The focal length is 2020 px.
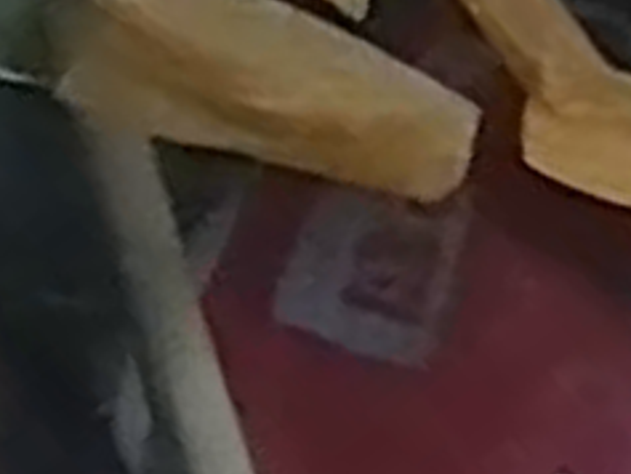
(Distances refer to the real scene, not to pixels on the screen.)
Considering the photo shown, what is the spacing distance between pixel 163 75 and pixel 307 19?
3.0cm

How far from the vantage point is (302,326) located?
2.037 ft

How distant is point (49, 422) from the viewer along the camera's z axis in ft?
2.198

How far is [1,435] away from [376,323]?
13.8cm

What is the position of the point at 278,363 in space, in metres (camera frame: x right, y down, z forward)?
(-0.012, 0.039, 0.623)

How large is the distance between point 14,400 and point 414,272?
14.4 cm

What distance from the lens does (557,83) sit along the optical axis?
1.203ft

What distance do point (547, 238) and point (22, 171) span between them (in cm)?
16.0

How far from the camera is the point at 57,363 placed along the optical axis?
661 mm

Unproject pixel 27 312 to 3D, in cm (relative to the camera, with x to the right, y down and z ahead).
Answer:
(-9.3, 2.5, 64.9)

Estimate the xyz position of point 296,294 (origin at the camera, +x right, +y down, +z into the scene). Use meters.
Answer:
(-0.006, 0.017, 0.620)

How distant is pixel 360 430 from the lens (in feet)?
2.034

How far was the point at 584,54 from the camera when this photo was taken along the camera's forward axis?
372 mm

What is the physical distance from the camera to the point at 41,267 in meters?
0.641

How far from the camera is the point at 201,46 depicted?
0.372 meters

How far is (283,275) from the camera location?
0.621m
